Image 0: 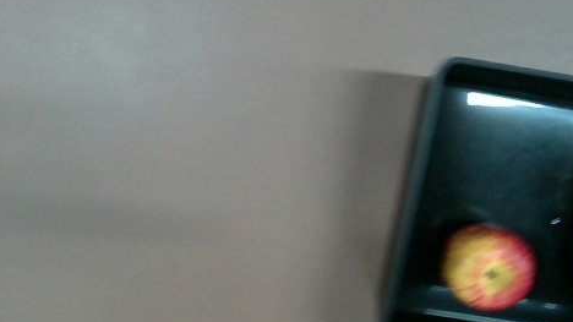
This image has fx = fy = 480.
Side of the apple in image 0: right.
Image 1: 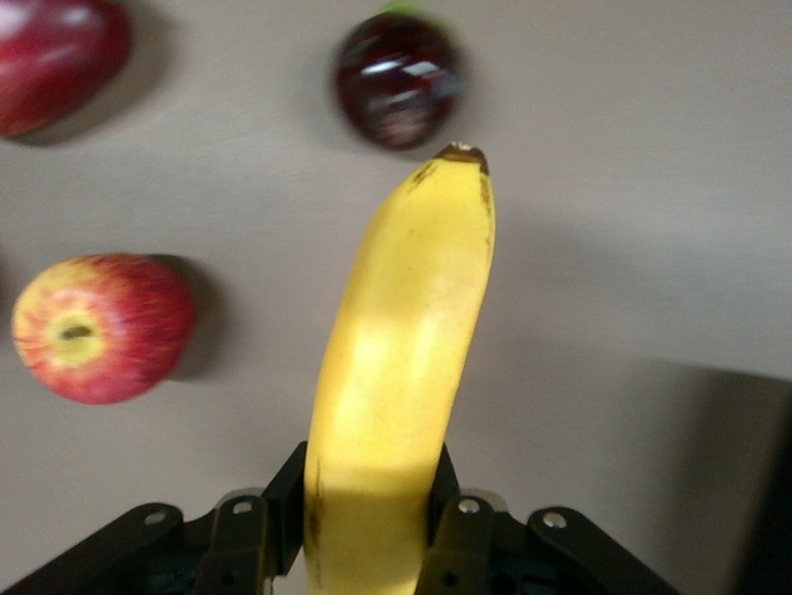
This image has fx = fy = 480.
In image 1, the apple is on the left.
